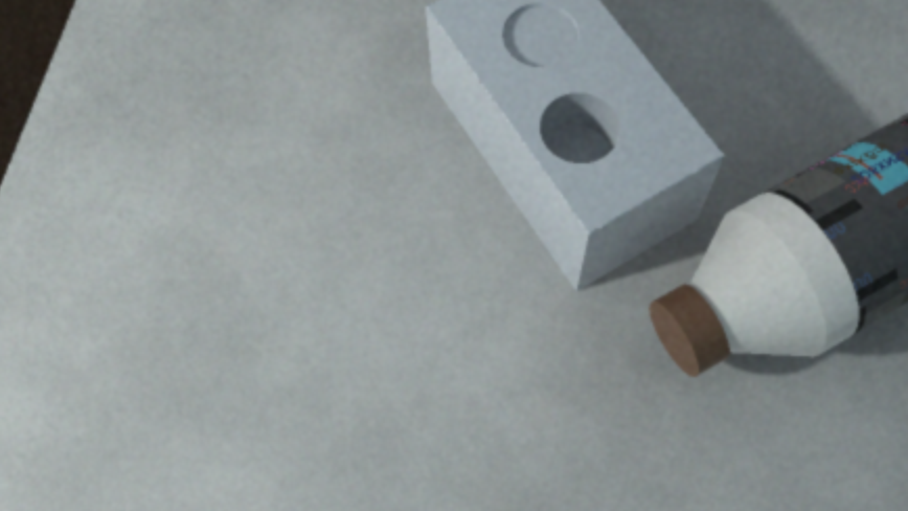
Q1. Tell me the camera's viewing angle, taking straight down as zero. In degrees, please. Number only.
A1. 22

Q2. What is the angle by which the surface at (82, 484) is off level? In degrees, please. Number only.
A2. 0

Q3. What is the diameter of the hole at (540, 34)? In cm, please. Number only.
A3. 2.9

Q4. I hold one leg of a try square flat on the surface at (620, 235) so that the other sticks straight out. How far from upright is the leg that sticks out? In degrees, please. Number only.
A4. 90

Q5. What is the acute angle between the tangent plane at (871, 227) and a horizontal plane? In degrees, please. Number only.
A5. 11

